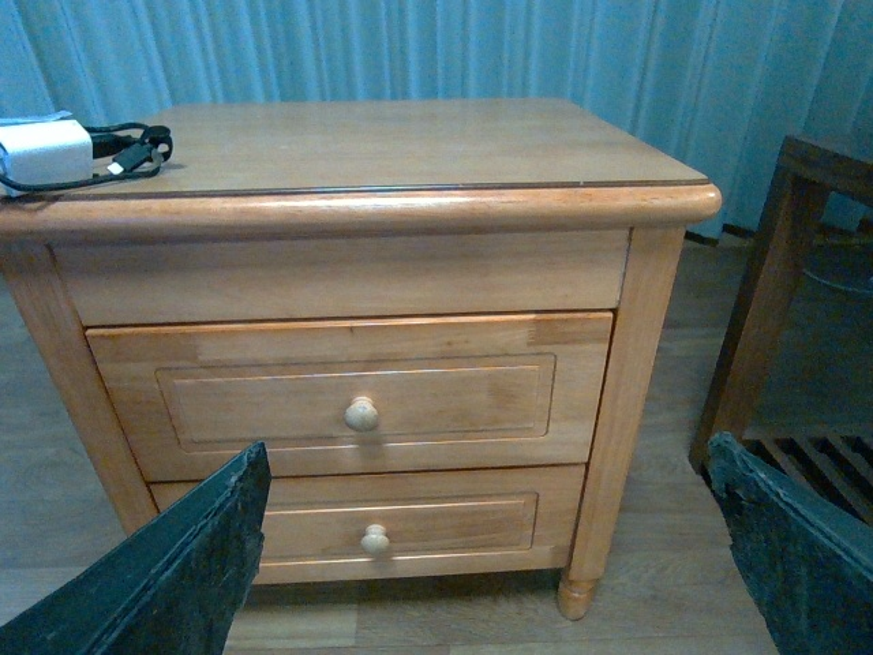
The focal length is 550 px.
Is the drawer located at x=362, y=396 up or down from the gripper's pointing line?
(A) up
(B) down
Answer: (B)
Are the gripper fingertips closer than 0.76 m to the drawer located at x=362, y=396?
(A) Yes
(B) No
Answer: (A)
